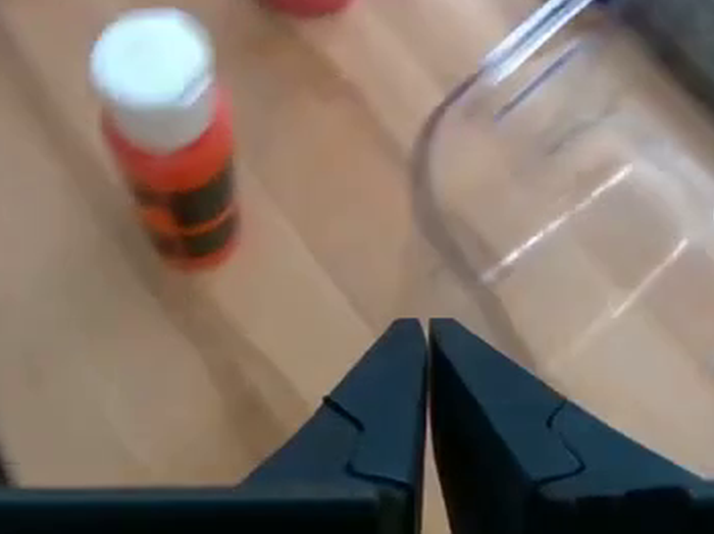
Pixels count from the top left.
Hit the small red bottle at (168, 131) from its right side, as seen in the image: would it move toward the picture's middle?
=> no
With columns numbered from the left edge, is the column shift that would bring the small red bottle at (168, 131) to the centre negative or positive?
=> positive
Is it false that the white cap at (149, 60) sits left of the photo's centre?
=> no
